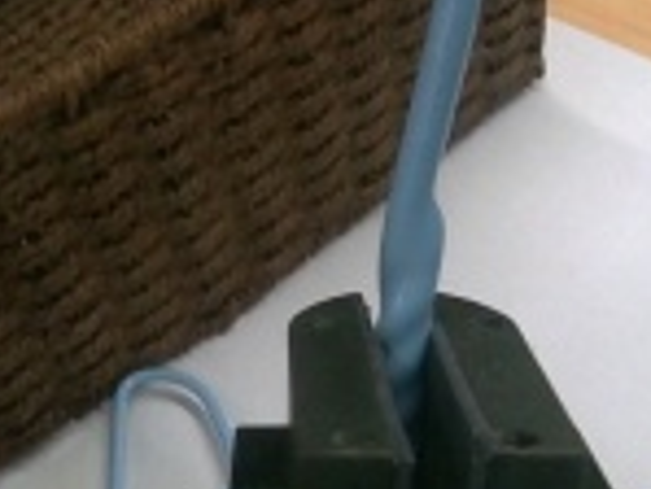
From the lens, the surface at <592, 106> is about 40.3 cm away.
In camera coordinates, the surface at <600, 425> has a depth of 29.8 cm.
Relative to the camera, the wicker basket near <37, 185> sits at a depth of 25.3 cm.
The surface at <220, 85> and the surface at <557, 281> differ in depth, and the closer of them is the surface at <220, 85>.
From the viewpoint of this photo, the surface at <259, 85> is 29.4 cm away.
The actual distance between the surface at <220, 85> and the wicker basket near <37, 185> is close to 6.2 cm.
